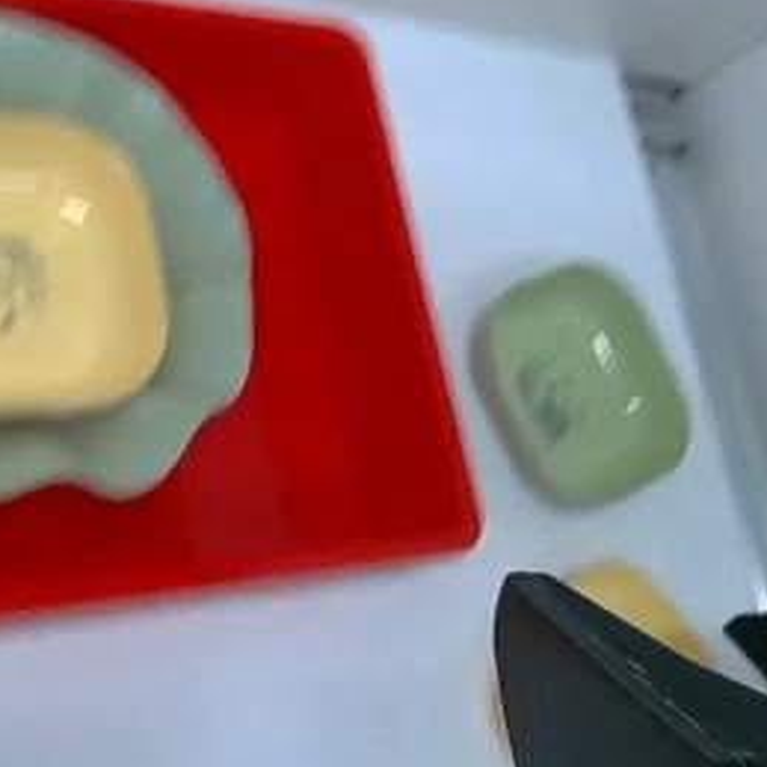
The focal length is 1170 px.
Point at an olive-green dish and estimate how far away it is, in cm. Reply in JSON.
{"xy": [584, 392], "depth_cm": 74.3}
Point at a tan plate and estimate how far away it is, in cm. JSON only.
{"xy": [10, 288], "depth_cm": 52.7}
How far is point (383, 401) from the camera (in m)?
0.61
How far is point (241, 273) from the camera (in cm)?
55.4
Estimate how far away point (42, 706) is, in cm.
52.1
